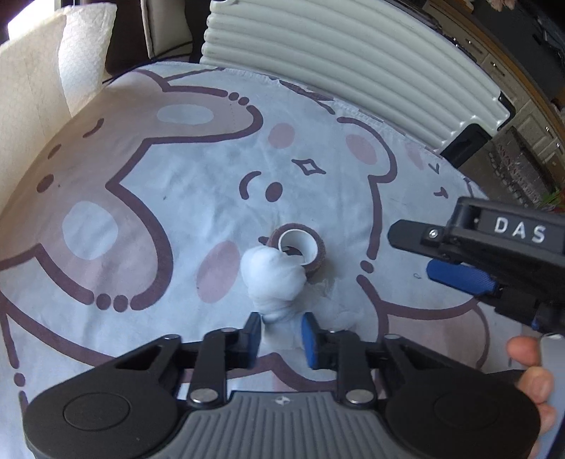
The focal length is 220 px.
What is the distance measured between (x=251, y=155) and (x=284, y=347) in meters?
0.17

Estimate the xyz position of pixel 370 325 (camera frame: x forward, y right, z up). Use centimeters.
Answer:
(18.5, 7.6, -6.8)

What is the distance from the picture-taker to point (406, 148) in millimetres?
306

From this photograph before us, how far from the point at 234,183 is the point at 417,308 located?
0.21 meters

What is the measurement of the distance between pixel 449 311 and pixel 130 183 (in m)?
0.34

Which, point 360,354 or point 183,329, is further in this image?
point 183,329

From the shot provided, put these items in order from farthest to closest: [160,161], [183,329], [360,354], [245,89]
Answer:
[245,89]
[160,161]
[183,329]
[360,354]

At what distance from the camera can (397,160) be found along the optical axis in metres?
0.29

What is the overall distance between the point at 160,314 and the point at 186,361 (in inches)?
2.89

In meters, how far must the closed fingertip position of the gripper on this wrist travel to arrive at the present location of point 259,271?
0.02

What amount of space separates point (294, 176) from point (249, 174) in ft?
0.15

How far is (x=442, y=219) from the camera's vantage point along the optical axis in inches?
10.48

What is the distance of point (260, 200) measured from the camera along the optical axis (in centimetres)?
20.5

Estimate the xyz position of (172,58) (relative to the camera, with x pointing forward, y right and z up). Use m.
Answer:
(0.271, -0.171, 0.296)

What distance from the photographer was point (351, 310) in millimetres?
187

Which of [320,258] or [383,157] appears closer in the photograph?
[320,258]

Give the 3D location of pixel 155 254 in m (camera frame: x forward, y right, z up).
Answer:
(0.161, -0.091, -0.008)

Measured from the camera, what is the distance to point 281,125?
25.1cm

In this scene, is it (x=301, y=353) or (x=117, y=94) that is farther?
(x=117, y=94)

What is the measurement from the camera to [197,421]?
4.7 centimetres

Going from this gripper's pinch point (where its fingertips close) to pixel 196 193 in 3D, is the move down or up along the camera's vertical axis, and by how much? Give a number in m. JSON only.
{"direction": "up", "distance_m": 0.077}

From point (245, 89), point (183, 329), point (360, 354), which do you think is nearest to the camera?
point (360, 354)

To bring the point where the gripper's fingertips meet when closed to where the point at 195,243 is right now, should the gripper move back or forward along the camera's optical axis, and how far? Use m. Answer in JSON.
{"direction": "forward", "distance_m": 0.042}

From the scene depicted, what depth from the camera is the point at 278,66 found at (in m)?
0.28

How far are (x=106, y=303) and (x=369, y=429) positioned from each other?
0.17 meters

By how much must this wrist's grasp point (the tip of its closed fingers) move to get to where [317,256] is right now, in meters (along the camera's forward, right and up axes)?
(0.040, 0.027, 0.026)

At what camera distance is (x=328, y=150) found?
257 millimetres
